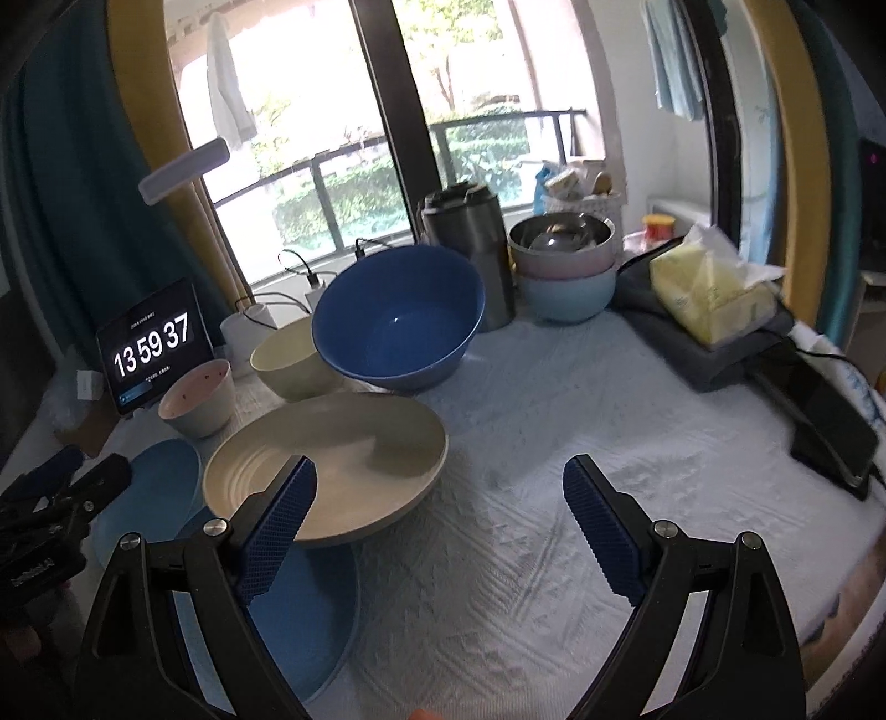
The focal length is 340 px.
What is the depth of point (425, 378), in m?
0.284
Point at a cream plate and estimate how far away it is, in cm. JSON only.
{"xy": [376, 451], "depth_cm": 27.6}
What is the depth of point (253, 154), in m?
1.531
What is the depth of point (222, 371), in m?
0.389
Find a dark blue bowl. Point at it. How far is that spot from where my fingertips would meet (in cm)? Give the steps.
Where the fingertips would meet: at (441, 455), depth ≈ 12.9 cm
Dark blue bowl: at (395, 323), depth ≈ 36.9 cm
Forward = object depth − fingertip depth = 36.9 − 12.9 = 24.0 cm
Right of the fingertips ≈ -4.9 cm
Down from the fingertips ≈ -7.8 cm
Total distance = √(forward² + right² + down²) = √(24.0² + (-4.9)² + (-7.8)²) = 25.7 cm
